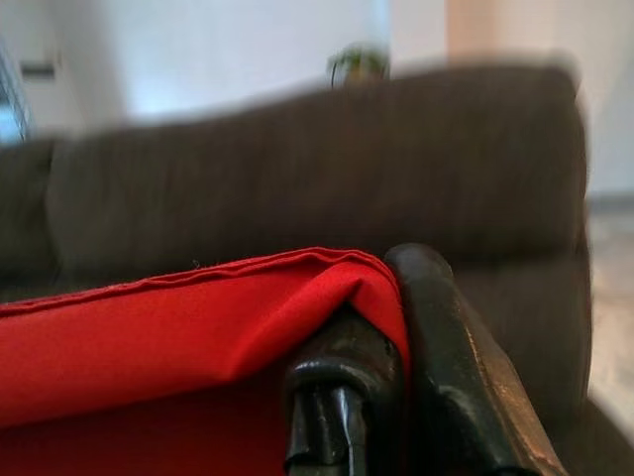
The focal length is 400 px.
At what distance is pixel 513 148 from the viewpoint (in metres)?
0.39

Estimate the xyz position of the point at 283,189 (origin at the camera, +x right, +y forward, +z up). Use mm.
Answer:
(-34, 422, 45)

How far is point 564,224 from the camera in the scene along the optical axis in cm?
40.9

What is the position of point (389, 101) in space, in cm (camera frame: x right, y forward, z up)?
(7.5, 40.2, 13.2)

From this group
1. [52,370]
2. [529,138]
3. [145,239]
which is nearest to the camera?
[52,370]

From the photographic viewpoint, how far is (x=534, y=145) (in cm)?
39.3

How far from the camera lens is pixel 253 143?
429mm

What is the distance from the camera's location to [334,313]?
0.203 ft

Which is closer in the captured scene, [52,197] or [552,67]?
[552,67]

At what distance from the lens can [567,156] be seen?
393 millimetres

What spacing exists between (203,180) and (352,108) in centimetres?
18.0

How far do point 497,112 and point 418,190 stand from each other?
0.11 metres

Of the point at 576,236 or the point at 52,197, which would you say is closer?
the point at 576,236

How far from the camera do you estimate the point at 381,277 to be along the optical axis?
2.59 inches

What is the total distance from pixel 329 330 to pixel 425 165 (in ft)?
1.18

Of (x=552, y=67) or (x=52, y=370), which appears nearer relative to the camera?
(x=52, y=370)

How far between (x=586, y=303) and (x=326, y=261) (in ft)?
1.50

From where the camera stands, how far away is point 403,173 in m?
0.40

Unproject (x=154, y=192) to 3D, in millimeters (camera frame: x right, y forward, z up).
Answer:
(-187, 462, 46)

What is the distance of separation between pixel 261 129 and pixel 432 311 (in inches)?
15.61

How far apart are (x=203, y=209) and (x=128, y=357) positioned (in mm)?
398

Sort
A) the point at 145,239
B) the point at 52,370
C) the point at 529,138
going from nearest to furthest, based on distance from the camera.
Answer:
the point at 52,370, the point at 529,138, the point at 145,239

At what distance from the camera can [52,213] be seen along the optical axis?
0.52m
